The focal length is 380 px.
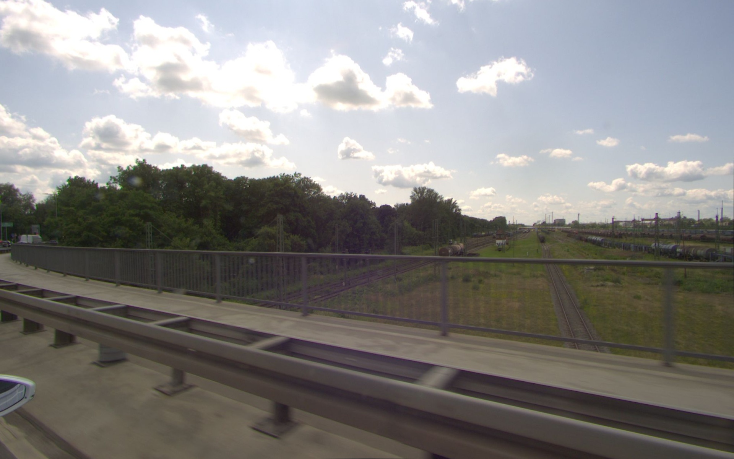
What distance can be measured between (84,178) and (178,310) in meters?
86.1

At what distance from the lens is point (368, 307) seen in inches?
1770

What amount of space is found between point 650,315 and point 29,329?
50.7 m

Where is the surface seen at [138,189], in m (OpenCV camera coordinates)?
(-45.50, -9.06, 74.69)

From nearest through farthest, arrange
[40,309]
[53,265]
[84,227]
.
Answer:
1. [40,309]
2. [53,265]
3. [84,227]

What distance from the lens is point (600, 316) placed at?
41761mm

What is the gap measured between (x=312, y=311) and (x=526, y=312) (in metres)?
25.2

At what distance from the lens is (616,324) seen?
37492mm

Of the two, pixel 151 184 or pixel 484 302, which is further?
pixel 151 184

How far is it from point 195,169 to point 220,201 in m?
8.59

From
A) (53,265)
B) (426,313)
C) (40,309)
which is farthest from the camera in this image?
(426,313)

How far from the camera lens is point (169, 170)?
79.4 m

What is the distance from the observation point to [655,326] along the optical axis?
3666 cm

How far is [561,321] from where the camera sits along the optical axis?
4025 centimetres

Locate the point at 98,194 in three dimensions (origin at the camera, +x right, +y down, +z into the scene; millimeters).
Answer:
(-44661, -6781, 62420)

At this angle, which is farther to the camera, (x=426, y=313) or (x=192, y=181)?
(x=192, y=181)

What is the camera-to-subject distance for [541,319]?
3964cm

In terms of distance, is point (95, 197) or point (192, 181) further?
point (192, 181)

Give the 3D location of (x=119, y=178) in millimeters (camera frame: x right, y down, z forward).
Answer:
(-49819, -11279, 75384)

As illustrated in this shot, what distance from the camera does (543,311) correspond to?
43.9 metres

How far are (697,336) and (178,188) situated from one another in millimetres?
83631

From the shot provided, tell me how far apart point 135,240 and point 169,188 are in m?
25.3

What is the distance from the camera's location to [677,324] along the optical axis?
3747cm
